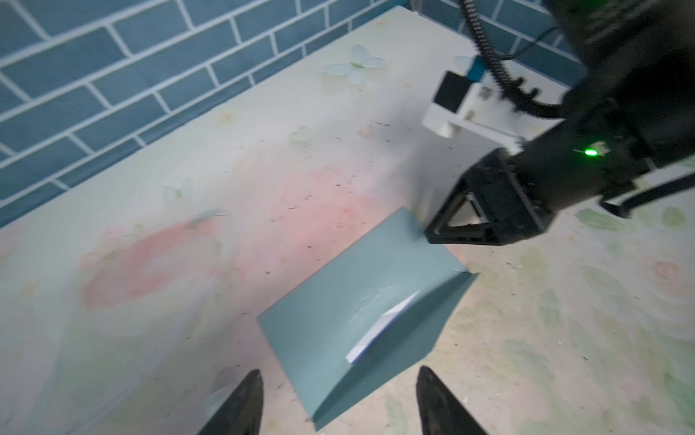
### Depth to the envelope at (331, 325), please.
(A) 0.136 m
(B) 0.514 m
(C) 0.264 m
C

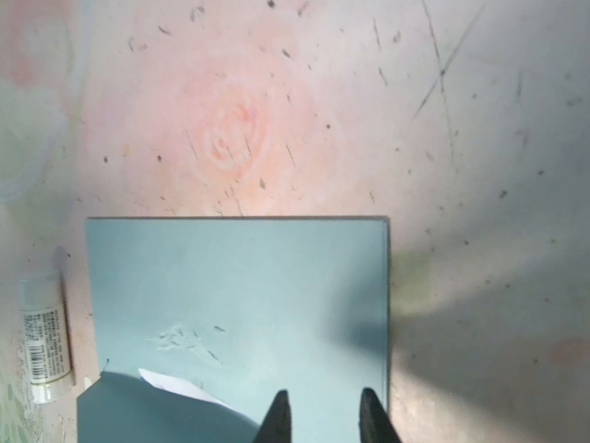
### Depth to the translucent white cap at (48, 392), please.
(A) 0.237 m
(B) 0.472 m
A

